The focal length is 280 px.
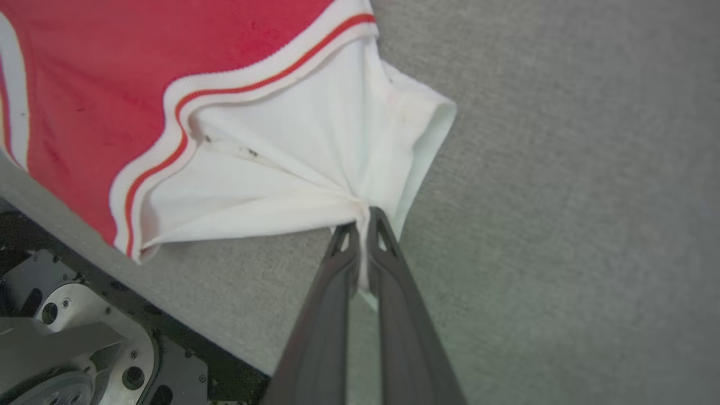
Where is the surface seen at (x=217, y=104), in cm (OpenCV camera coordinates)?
(-7.0, -4.8, 13.7)

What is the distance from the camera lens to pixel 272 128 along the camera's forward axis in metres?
0.134

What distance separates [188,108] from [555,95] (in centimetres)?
17.9

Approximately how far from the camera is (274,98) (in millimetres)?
133

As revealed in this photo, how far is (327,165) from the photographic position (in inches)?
5.06

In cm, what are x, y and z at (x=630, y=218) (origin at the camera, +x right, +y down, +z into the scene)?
(12.4, 0.9, 12.0)

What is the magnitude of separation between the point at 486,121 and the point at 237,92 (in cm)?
12.1

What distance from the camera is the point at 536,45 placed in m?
0.131

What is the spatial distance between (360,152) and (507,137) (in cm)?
6.6

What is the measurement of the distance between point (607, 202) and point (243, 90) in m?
0.179

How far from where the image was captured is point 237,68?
0.137 m

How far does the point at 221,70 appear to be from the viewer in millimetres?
138

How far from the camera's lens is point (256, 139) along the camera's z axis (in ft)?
0.439

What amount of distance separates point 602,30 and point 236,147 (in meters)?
0.197

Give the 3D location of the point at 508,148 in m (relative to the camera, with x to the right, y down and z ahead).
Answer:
(0.067, -0.023, 0.121)

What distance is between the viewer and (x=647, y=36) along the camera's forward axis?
137mm

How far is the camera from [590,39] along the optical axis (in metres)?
0.134
